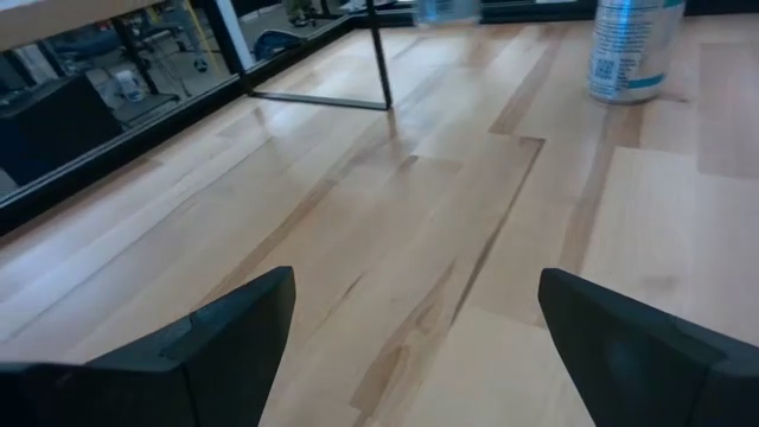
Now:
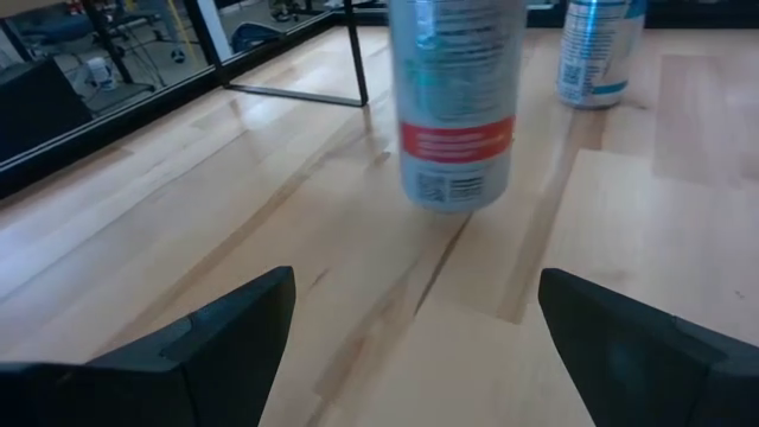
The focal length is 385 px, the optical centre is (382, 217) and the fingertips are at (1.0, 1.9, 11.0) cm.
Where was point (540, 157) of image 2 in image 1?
[574, 156]
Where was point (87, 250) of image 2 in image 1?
[121, 263]
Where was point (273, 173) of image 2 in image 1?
[300, 180]
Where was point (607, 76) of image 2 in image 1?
[643, 69]
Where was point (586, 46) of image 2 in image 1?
[620, 39]
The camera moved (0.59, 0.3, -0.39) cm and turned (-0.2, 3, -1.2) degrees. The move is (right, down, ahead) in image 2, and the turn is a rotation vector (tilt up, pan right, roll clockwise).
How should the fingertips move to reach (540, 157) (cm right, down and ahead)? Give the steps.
In image 1: (574, 156)
Lens distortion: small
Without the rotation = (574, 156) rotated by (0.2, -3, 1.2) degrees = (551, 160)
Parallax in x = 551 - 540 = 11 px
Pixels from centre = 551 - 382 = 169 px
Depth = (focal length * move right - pixels from centre * move ahead) / parallax = (385 * 0.59 - 169 * (-0.39)) / 11 = (227.15 - (-65.91)) / 11 = 293.06 / 11 = 26.6 cm
Right of the camera = (x - centre x) * depth / focal length = (540 - 382) * 26.6 / 385 = 10.9 cm
Down from the camera = (y - centre y) * depth / focal length = (157 - 217) * 26.6 / 385 = -4.1 cm
Offset = (right, down, depth) - fingertips = (10.9, -4.1, 26.6) - (1.0, 1.9, 11.0) = (9.9, -6.0, 15.6) cm
Is that point where the fingertips would close? no
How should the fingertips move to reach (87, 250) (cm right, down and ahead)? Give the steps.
In image 1: (121, 263)
Lens distortion: small
Without the rotation = (121, 263) rotated by (0.2, -3, 1.2) degrees = (90, 257)
Parallax in y = 257 - 250 = 7 px, too small to triangulate
Estimated depth: about 25.0 cm
Right of the camera: about -19.5 cm
Down from the camera: about 2.2 cm
Offset = (right, down, depth) - fingertips = (-19.5, 2.2, 25.0) - (1.0, 1.9, 11.0) = (-20.5, 0.3, 14.0) cm
Is that point where the fingertips would close? no
